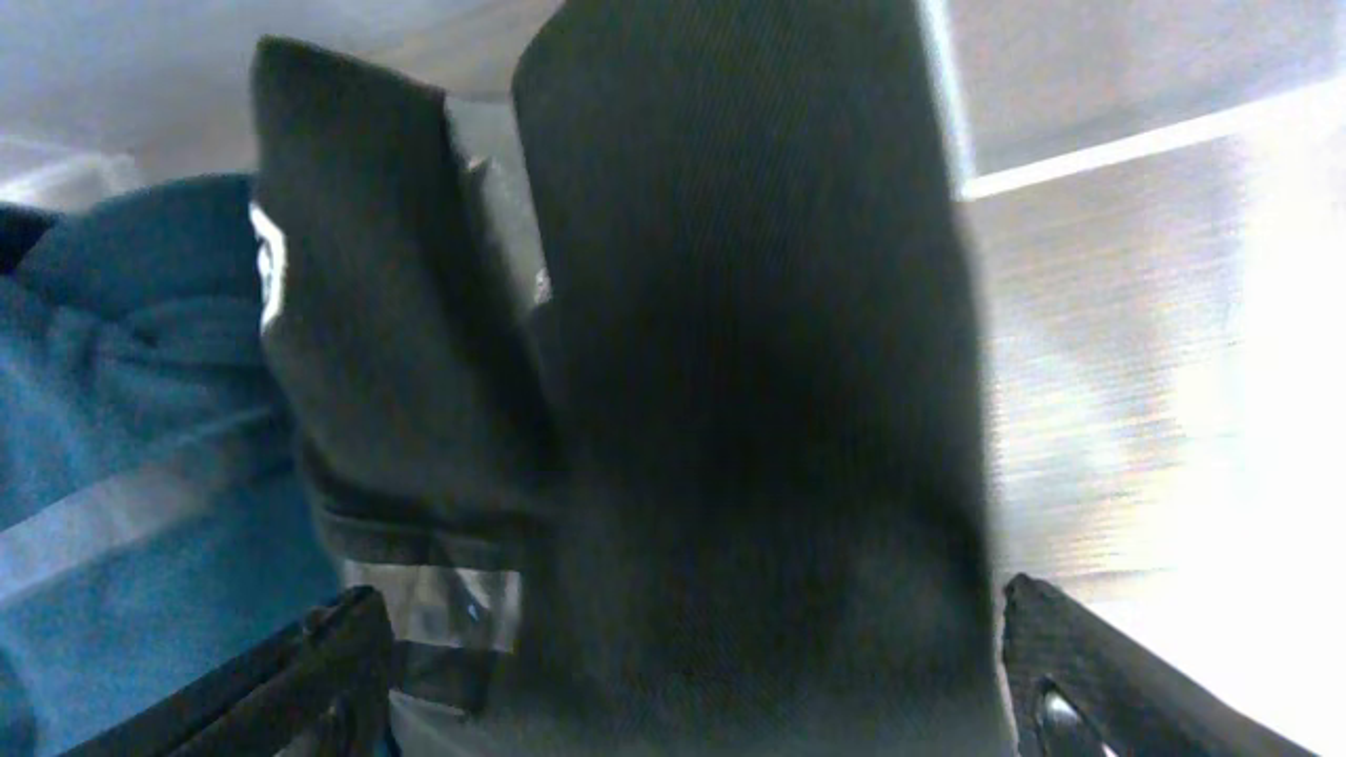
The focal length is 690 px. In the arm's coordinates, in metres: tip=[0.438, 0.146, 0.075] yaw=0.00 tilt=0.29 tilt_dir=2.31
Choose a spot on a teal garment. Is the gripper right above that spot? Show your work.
Teal garment: at (133, 369)
Spot straight below the gripper: (690, 557)
Offset right in the picture ≈ -0.107 m
Offset up in the picture ≈ 0.027 m
Picture right, in the arm's axes = (cos(yaw), sin(yaw)) = (cos(0.00), sin(0.00)) = (1.000, 0.000)
Picture up, in the arm's axes = (-sin(yaw), cos(yaw)) = (0.000, 1.000)
Move = offset right × picture right + offset up × picture up = -0.107 × (1.000, 0.000) + 0.027 × (0.000, 1.000) = (-0.107, 0.027) m
New position = tip + move = (0.438, 0.146) + (-0.107, 0.027) = (0.331, 0.173) m
Length of the move = √((-0.107)² + 0.027²) = 0.110 m
Lined up (within 0.02 m)? 0.110 ≥ 0.02, so no
